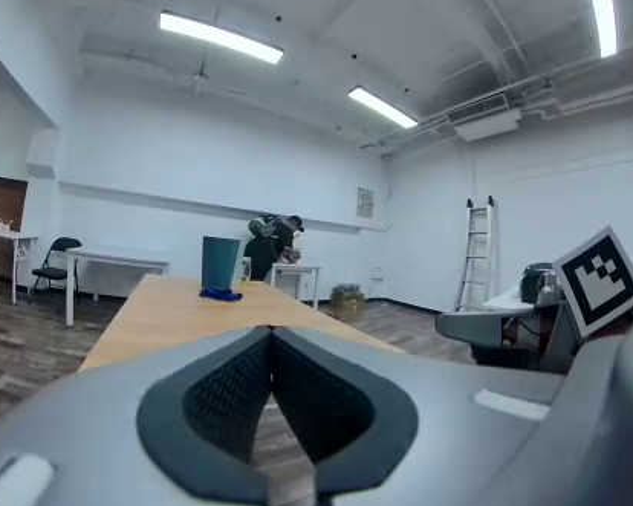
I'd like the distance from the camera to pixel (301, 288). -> 3.80 m.
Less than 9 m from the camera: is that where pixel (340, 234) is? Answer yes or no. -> Yes.
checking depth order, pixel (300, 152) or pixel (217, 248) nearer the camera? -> Pixel (217, 248).
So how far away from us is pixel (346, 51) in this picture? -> 2.21 m.
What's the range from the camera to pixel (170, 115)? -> 2.34 m.
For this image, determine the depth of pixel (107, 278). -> 2.23 m.
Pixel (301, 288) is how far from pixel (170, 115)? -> 3.30 m.
